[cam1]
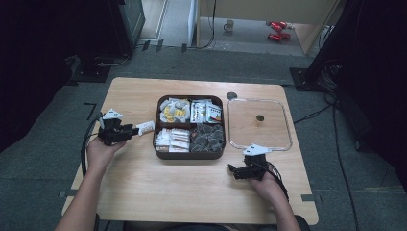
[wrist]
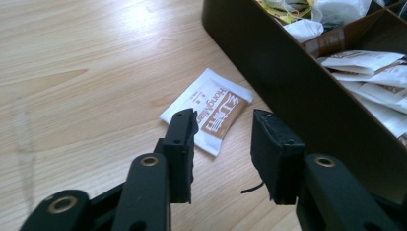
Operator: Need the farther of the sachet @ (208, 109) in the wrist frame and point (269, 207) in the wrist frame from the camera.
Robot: the sachet @ (208, 109) in the wrist frame
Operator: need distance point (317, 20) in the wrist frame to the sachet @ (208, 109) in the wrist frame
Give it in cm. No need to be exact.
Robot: roughly 12 cm
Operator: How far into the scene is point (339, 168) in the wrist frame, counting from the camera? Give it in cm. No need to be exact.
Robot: roughly 6 cm
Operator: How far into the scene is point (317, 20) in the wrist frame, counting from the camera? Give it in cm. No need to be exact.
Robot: roughly 18 cm
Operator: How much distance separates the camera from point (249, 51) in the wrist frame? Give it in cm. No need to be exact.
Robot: roughly 17 cm
